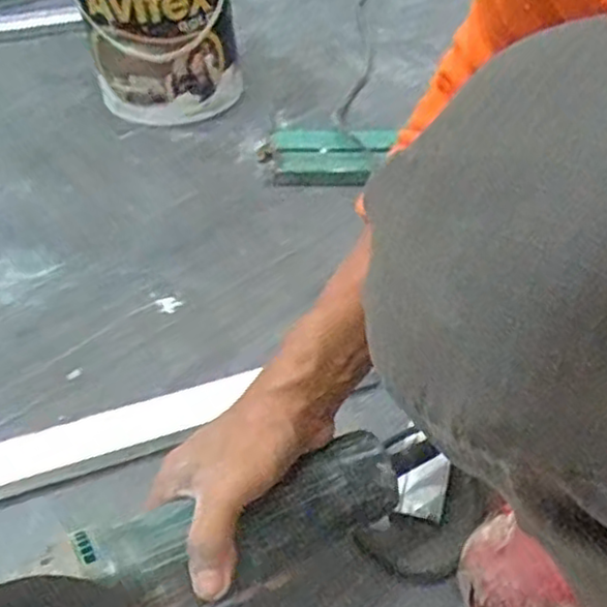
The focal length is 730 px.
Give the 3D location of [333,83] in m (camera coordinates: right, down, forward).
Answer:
(0.042, -0.291, 0.985)

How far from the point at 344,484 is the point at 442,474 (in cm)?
13.4

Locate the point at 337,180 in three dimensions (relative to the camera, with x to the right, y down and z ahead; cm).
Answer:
(4.0, -13.7, 82.6)

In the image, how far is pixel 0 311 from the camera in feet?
2.340

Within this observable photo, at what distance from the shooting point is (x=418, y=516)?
0.518 metres

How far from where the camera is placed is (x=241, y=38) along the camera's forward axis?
101.8cm

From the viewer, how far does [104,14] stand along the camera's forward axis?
832 mm

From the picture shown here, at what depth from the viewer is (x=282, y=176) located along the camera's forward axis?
83.3 cm

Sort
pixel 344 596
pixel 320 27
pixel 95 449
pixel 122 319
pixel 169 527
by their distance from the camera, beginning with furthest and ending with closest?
pixel 320 27
pixel 122 319
pixel 95 449
pixel 344 596
pixel 169 527

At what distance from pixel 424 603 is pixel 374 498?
0.376ft

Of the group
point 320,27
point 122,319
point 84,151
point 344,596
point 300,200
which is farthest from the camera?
point 320,27

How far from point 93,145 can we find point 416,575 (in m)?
0.664

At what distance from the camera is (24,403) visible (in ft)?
2.085

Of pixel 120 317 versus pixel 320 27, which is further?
pixel 320 27

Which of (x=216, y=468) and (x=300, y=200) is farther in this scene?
(x=300, y=200)

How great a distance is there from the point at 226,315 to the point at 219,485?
0.320 m

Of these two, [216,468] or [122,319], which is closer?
[216,468]

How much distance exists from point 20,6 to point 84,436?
846 mm

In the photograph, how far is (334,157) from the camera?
0.846m

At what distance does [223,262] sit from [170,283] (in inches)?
2.30

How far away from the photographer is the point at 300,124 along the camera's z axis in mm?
903

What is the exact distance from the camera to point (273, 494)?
1.335 ft

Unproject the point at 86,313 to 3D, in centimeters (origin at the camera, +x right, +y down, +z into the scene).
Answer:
(-20.3, 1.1, 71.0)
